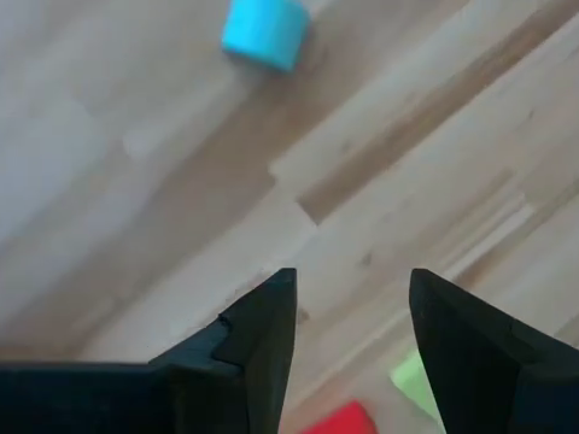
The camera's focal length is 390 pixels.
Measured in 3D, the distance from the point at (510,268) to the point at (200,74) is 0.224 metres.
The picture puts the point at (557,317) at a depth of 0.265 metres.
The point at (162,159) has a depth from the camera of 0.207 metres.
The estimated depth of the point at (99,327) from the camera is 0.228 metres.
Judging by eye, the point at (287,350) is 0.087 metres from the camera.
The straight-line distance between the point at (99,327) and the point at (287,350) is 0.179 metres.
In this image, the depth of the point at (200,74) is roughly 0.197 metres.
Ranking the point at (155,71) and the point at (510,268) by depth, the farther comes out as the point at (510,268).
